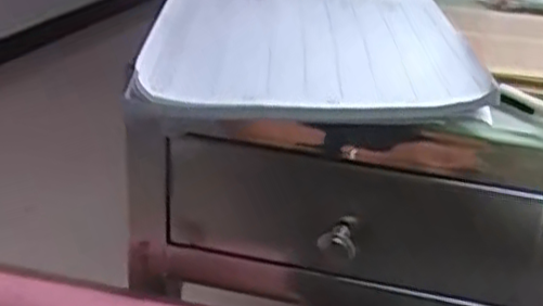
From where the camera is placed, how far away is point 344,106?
429 millimetres

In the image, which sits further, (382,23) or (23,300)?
(382,23)

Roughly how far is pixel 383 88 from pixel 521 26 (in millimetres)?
255

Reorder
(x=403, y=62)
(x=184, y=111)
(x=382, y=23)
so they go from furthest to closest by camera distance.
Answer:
(x=382, y=23) → (x=403, y=62) → (x=184, y=111)

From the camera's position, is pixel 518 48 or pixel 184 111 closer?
pixel 184 111

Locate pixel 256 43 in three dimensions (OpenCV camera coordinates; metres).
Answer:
(-0.010, -0.070, 0.502)

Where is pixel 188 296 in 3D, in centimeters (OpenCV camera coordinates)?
(-5.9, 10.3, 55.2)

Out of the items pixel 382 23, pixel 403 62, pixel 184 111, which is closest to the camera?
pixel 184 111

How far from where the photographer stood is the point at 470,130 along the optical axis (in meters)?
0.443

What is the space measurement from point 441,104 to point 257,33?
0.150 m

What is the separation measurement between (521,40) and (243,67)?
0.270 metres

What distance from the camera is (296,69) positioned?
1.576 ft

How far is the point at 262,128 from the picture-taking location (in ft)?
1.532

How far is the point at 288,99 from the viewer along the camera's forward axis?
1.430 feet

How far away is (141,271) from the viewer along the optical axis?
1.903ft

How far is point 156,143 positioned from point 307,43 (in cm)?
12.1

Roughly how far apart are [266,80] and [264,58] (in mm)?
25

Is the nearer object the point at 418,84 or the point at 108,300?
the point at 418,84

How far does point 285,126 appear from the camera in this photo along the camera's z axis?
18.26 inches

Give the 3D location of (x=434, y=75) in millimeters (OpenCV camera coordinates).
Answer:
(102, -49, 478)

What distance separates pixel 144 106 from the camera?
1.499 feet

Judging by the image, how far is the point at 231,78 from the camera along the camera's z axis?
0.457m

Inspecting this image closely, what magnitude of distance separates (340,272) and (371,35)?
0.174 m
